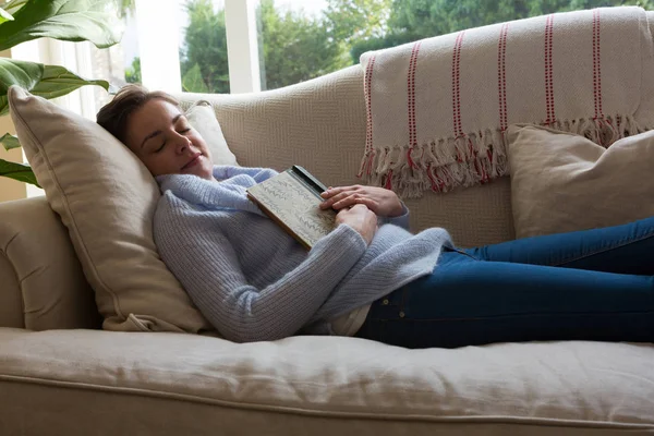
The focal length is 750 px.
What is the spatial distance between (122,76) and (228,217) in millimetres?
2001

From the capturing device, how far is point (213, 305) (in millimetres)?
1313

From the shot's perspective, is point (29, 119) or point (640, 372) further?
point (29, 119)

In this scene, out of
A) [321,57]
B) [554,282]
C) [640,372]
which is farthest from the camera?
[321,57]

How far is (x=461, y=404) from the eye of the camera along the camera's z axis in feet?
3.13

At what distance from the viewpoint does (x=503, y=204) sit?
73.1 inches

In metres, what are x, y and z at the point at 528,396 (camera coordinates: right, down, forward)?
(0.25, 0.23, 0.95)

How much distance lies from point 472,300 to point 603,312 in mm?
211

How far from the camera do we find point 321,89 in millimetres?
2027

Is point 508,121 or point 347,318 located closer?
point 347,318

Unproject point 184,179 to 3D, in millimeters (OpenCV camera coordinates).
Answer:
(-293, -80, 1551)

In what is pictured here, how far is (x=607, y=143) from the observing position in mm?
1793

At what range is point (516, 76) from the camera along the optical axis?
6.04ft

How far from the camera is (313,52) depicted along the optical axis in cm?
289

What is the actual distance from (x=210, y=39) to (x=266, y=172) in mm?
1425

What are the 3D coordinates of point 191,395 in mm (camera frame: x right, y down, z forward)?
(-185, 241, 1023)

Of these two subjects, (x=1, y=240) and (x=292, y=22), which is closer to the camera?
(x=1, y=240)

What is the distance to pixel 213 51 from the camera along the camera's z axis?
3.05 metres

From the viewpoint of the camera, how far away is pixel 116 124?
1.65 metres

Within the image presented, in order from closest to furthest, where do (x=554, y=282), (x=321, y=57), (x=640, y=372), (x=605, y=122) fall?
(x=640, y=372) → (x=554, y=282) → (x=605, y=122) → (x=321, y=57)

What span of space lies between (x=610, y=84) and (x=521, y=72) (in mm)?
209

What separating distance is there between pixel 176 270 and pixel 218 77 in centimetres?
181

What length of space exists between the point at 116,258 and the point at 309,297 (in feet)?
1.21
